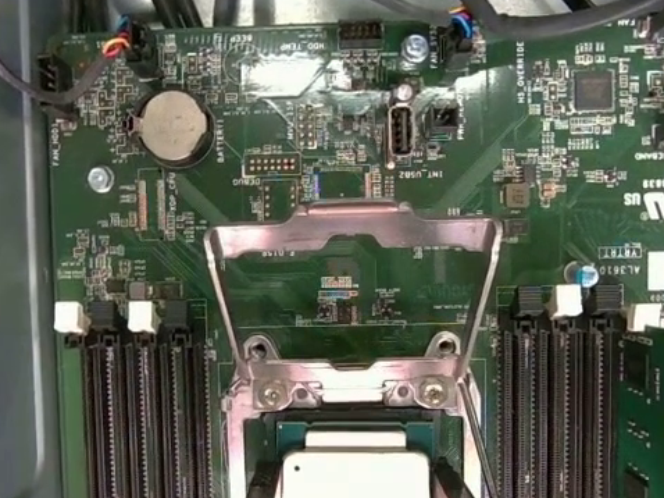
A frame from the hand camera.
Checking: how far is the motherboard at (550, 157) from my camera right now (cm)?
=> 16.6
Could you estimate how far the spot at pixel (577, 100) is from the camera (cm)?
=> 16.6
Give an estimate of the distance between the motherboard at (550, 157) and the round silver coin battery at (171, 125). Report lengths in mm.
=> 112
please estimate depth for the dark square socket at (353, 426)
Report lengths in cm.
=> 15.8
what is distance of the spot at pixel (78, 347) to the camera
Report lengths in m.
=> 0.153
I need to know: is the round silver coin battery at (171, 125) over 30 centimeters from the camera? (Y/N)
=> N
